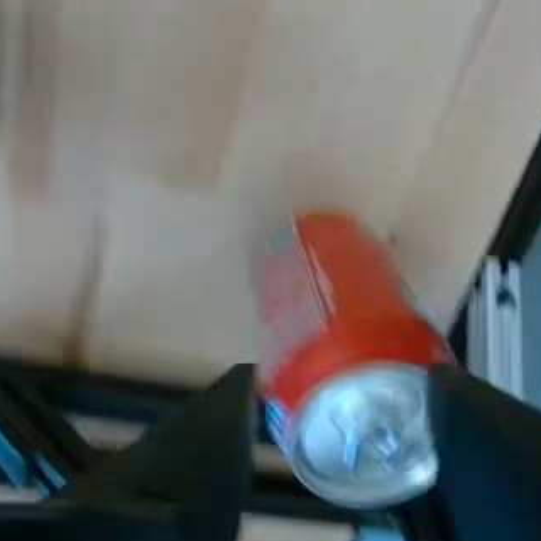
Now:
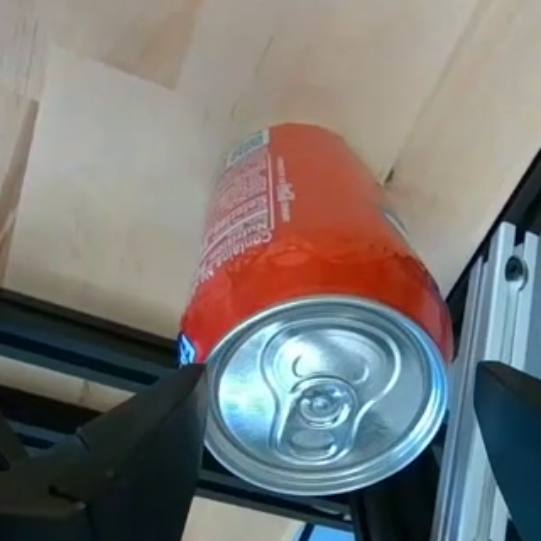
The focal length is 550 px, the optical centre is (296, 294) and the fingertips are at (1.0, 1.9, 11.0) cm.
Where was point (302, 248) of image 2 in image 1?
[345, 330]
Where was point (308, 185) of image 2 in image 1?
[339, 273]
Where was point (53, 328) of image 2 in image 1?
[143, 399]
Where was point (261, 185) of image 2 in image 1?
[302, 274]
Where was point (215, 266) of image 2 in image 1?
[285, 349]
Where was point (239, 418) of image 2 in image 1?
[321, 459]
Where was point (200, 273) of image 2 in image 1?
[274, 353]
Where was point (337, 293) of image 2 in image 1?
[372, 360]
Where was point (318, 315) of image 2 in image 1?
[363, 378]
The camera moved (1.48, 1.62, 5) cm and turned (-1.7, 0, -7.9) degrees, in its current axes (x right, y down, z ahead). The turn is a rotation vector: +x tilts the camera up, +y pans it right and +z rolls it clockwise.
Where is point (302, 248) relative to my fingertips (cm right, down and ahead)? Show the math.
In image 1: (345, 330)
Lens distortion: small
Corrected for the turn = (345, 330) rotated by (1.7, 0, 7.9) degrees = (341, 320)
Shift in y = 320 - 248 = 72 px
Pixels from centre = 320 - 294 = 26 px
Depth = (focal length * move down - pixels from centre * move ahead) / shift = (550 * 1.62 - 26 * 5) / 72 = (891 - 130) / 72 = 761 / 72 = 10.6 cm
Right of the camera = (x - centre x) * depth / focal length = (302 - 296) * 10.6 / 550 = 0.1 cm
Down from the camera = (y - centre y) * depth / focal length = (248 - 294) * 10.6 / 550 = -0.9 cm
From the fingertips = (right, down, depth) - fingertips = (0.1, -0.9, 10.6) - (1.0, 1.9, 11.0) = (-0.9, -2.8, -0.4) cm
Between the fingers? no
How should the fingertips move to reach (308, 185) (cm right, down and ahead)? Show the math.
In image 1: (339, 273)
Lens distortion: small
Corrected for the turn = (339, 273) rotated by (1.7, 0, 7.9) degrees = (343, 263)
Shift in y = 263 - 185 = 78 px
Pixels from centre = 263 - 294 = -31 px
Depth = (focal length * move down - pixels from centre * move ahead) / shift = (550 * 1.62 - (-31) * 5) / 78 = (891 - (-155)) / 78 = 1046 / 78 = 13.4 cm
Right of the camera = (x - centre x) * depth / focal length = (308 - 296) * 13.4 / 550 = 0.3 cm
Down from the camera = (y - centre y) * depth / focal length = (185 - 294) * 13.4 / 550 = -2.7 cm
From the fingertips = (right, down, depth) - fingertips = (0.3, -2.7, 13.4) - (1.0, 1.9, 11.0) = (-0.7, -4.6, 2.4) cm
Between the fingers? no
